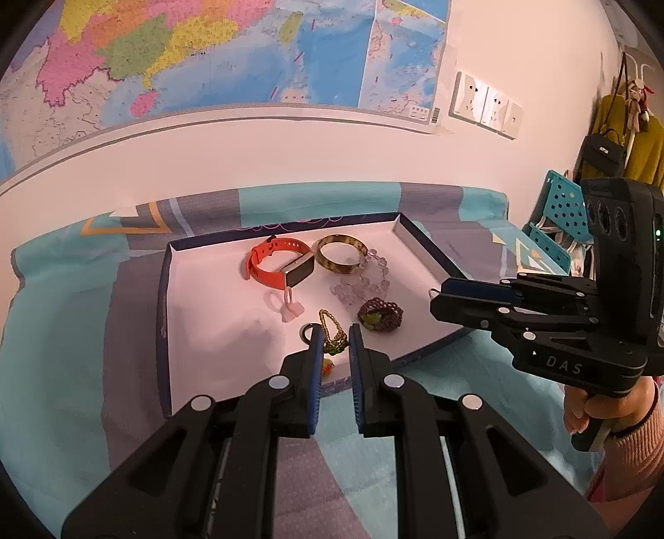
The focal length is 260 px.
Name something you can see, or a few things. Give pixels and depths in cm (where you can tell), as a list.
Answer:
- dark blue tray (164, 315): 17.5 cm
- thin gold chain (331, 330)
- black ring (306, 332)

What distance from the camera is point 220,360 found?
17.9 centimetres

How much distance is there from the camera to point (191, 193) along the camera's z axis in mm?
287

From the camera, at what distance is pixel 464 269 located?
31.8 cm

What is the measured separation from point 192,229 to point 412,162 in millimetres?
357

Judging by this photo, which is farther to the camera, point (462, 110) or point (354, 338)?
point (462, 110)

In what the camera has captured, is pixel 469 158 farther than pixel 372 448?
Yes

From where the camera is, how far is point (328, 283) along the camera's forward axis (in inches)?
10.30

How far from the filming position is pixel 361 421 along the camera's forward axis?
6.9 centimetres

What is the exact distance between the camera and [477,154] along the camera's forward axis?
17.14 inches

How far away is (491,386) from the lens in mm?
189

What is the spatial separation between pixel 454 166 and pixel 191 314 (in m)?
0.497

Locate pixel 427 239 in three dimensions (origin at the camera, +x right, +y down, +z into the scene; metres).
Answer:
(0.117, -0.035, 0.304)

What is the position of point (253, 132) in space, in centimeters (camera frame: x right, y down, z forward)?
(-10.0, -16.8, 27.4)

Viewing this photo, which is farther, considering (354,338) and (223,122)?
(223,122)

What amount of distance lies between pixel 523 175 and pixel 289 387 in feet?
2.579

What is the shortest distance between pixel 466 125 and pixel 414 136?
13.0cm

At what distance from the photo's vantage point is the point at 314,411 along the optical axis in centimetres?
7.2
